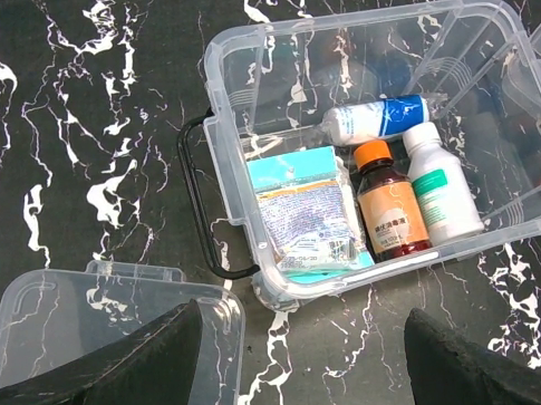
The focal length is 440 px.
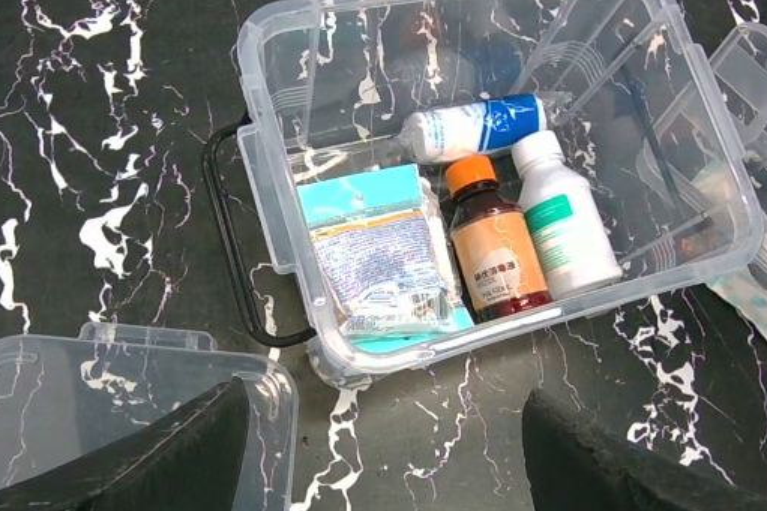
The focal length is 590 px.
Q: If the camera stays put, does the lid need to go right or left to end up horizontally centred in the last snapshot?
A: Right
